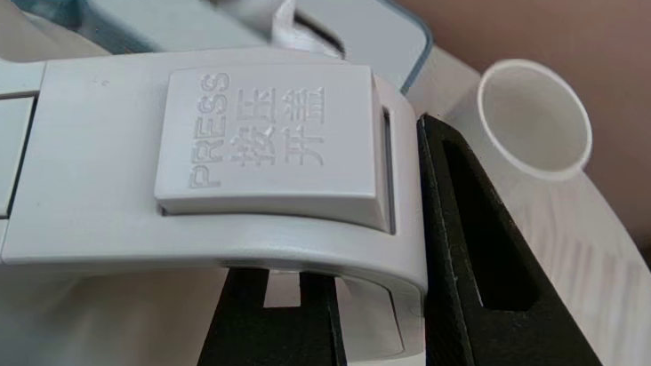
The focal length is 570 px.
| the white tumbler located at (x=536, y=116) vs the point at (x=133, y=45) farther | white tumbler located at (x=536, y=116) |
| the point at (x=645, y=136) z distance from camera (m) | 0.54 |
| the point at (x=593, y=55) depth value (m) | 0.46 |
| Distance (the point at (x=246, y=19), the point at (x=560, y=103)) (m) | 0.19 |
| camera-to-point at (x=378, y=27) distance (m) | 0.33 |
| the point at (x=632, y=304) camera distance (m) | 0.42 |
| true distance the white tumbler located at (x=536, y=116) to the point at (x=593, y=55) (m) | 0.16 |
